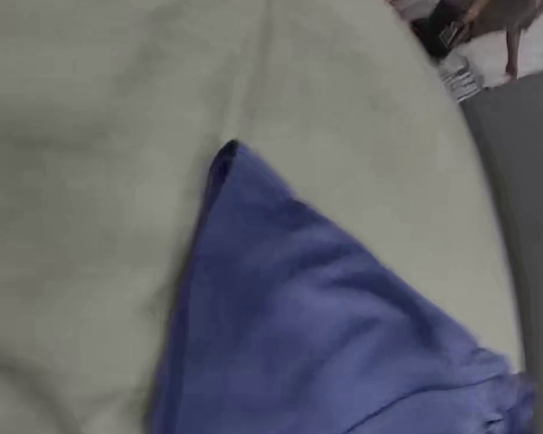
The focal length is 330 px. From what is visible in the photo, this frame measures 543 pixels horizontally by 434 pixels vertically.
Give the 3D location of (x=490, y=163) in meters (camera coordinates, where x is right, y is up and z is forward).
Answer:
(0.848, 0.256, 1.141)

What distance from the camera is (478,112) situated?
126.1 centimetres

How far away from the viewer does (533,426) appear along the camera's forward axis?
65.0 centimetres

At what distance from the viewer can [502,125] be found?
1.157m

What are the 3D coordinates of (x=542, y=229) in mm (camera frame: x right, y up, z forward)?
(907, 17, 892)

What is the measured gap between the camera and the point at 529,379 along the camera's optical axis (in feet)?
2.393

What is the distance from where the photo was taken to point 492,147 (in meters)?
1.156

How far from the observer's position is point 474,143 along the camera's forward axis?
1.227 m

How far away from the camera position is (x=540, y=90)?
1062 mm

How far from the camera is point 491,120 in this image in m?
1.200

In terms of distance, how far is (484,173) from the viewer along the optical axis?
1.141 metres

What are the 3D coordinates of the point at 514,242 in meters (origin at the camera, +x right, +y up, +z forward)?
(0.830, -0.039, 0.954)
